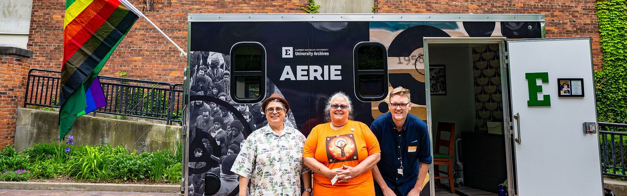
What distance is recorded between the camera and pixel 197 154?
3652mm

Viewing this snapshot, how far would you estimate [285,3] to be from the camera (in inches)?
376

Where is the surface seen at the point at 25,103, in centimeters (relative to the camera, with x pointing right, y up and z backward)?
(-671, -12, -799)

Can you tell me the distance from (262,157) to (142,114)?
6.14 m

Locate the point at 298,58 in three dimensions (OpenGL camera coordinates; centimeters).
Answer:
(-16, 43, -374)

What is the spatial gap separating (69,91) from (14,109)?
546cm

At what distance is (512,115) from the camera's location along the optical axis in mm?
3914

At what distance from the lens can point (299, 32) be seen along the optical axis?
12.4 feet

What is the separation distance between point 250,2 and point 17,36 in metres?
6.72

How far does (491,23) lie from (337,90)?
1.95m

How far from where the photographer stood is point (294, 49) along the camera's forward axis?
3.75 metres

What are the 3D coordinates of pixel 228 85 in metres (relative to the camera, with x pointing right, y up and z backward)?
(-0.91, 0.13, -3.69)

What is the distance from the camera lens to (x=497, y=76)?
538 centimetres

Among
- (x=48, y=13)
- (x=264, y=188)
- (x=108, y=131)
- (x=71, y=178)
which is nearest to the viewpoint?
(x=264, y=188)

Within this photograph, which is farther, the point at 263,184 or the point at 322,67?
the point at 322,67

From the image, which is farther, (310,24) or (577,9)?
(577,9)

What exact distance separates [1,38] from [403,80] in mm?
11823

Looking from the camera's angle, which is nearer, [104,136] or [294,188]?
[294,188]

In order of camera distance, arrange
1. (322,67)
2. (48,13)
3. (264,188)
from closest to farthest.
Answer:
(264,188) < (322,67) < (48,13)

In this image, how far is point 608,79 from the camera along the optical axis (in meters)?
9.38

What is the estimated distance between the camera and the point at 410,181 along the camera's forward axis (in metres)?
3.33

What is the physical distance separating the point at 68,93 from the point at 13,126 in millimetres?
5472

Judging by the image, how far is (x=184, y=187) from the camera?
366 cm
